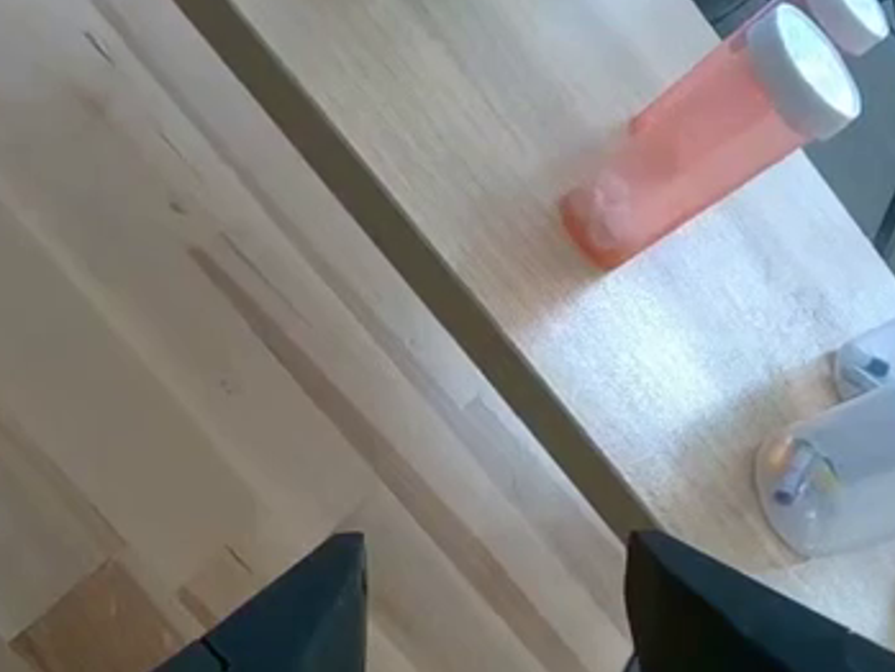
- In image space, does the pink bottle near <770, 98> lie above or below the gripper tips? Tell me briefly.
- In the camera image, the pink bottle near <770, 98> is above the gripper tips.
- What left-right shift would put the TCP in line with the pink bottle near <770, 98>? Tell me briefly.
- 2.2 inches to the right, more or less.
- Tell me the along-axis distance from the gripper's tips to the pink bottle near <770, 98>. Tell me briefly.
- Roughly 3.0 inches.
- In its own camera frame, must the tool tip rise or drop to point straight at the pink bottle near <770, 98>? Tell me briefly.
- It's up.
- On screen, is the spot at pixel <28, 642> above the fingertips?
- No.
